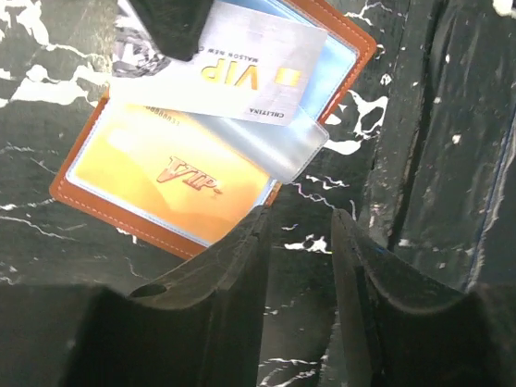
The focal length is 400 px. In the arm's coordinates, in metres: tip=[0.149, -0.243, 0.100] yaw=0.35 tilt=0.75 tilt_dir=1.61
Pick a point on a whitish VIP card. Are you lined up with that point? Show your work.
Whitish VIP card: pixel (242, 81)
Spot straight below the gripper: (264, 178)
Gap right in the picture ≈ -0.013 m
Gap up in the picture ≈ 0.051 m
Picture right, in the arm's axes = (cos(yaw), sin(yaw)) = (cos(0.35), sin(0.35)) = (0.939, 0.343)
Picture up, in the arm's axes = (-sin(yaw), cos(yaw)) = (-0.343, 0.939)
Move = gap right * picture right + gap up * picture up = -0.013 * (0.939, 0.343) + 0.051 * (-0.343, 0.939) = (-0.030, 0.043) m
Goal = tip + move = (0.149, -0.243) + (-0.030, 0.043) = (0.119, -0.200) m
Distance to move = sqrt((-0.030)^2 + 0.043^2) = 0.052 m
Lined up (within 0.02 m)? 0.052 >= 0.02, so no
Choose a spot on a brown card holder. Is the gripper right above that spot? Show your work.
Brown card holder: pixel (229, 190)
Spot straight below the gripper: (264, 178)
Gap right in the picture ≈ -0.018 m
Gap up in the picture ≈ -0.006 m
Picture right, in the arm's axes = (cos(yaw), sin(yaw)) = (cos(0.35), sin(0.35)) = (0.939, 0.343)
Picture up, in the arm's axes = (-sin(yaw), cos(yaw)) = (-0.343, 0.939)
Move = gap right * picture right + gap up * picture up = -0.018 * (0.939, 0.343) + (-0.006) * (-0.343, 0.939) = (-0.015, -0.012) m
Goal = tip + move = (0.149, -0.243) + (-0.015, -0.012) = (0.134, -0.255) m
Distance to move = sqrt((-0.015)^2 + (-0.012)^2) = 0.019 m
Lined up (within 0.02 m)? 0.019 < 0.02, so yes
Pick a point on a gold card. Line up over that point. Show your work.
Gold card: pixel (153, 164)
Spot straight below the gripper: (264, 178)
Gap right in the picture ≈ -0.057 m
Gap up in the picture ≈ 0.010 m
Picture right, in the arm's axes = (cos(yaw), sin(yaw)) = (cos(0.35), sin(0.35)) = (0.939, 0.343)
Picture up, in the arm's axes = (-sin(yaw), cos(yaw)) = (-0.343, 0.939)
Move = gap right * picture right + gap up * picture up = -0.057 * (0.939, 0.343) + 0.010 * (-0.343, 0.939) = (-0.057, -0.010) m
Goal = tip + move = (0.149, -0.243) + (-0.057, -0.010) = (0.092, -0.253) m
Distance to move = sqrt((-0.057)^2 + (-0.010)^2) = 0.058 m
Lined up before moving (within 0.02 m)? 0.058 >= 0.02, so no
